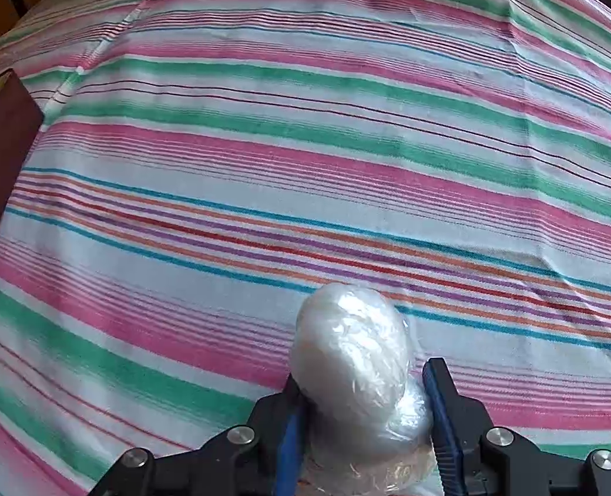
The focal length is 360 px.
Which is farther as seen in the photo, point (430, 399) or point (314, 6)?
point (314, 6)

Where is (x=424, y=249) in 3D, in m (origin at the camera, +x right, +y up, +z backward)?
(0.049, 0.000, -0.143)

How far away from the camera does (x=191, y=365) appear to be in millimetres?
129

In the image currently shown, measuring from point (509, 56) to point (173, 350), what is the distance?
10.76 inches

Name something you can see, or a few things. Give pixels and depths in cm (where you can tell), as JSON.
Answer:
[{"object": "clear plastic-wrapped ball", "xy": [356, 373]}, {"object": "striped cloth", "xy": [400, 127], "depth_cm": 17.6}]

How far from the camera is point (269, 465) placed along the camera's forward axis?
7.0cm

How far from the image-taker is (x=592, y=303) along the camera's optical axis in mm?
126

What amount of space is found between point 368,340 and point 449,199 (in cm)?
9.4

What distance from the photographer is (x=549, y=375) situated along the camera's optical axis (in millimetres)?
115

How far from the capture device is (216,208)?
0.525 feet

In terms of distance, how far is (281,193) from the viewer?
16.1cm

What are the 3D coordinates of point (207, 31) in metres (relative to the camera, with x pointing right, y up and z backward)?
(-0.080, 0.162, -0.231)

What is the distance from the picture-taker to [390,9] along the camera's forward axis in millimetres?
228

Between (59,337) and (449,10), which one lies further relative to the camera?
(449,10)

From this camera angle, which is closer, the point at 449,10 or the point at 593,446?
the point at 593,446

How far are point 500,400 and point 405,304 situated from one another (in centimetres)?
5.4

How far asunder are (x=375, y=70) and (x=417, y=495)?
0.714 ft

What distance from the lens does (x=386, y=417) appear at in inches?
3.42
